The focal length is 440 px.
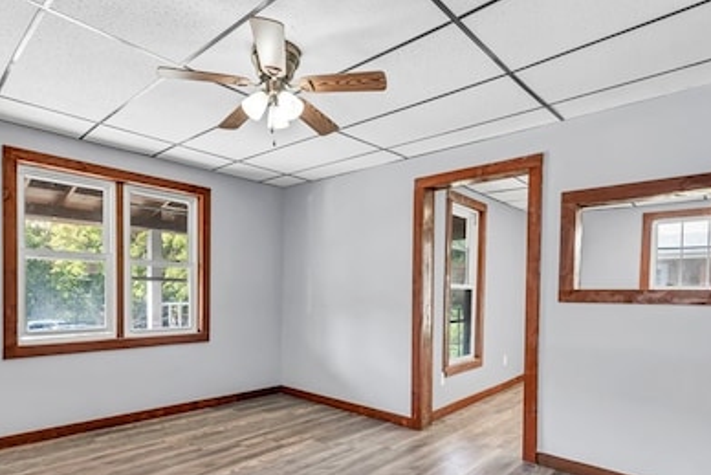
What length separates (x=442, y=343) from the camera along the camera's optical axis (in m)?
4.36

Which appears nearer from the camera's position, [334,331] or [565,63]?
[565,63]

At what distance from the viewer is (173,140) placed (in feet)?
12.0

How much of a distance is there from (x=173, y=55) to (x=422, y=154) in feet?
7.80

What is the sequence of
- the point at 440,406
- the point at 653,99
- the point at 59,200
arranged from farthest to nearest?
the point at 440,406, the point at 59,200, the point at 653,99

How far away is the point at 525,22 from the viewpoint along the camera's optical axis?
2210 millimetres

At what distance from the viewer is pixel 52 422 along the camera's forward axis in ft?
10.7

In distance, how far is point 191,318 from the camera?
4.43m

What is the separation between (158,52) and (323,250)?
9.35 ft

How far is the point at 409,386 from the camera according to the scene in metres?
4.04

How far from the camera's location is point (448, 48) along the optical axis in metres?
2.40

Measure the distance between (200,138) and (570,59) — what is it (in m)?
2.61

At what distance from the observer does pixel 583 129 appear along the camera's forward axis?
3.31 m

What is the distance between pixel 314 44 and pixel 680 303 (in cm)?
257

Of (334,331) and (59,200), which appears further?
(334,331)

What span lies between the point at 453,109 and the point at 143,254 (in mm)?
3046

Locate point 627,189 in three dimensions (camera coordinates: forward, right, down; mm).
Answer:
(3057, 1719, -275)

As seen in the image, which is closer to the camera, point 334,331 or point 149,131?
point 149,131

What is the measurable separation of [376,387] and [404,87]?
110 inches

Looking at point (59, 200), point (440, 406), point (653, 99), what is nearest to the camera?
point (653, 99)

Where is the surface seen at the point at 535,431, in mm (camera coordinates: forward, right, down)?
(3209, 1292, 1431)

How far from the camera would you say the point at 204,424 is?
12.4ft

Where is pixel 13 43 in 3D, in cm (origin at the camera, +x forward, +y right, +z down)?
(223, -174, -97)
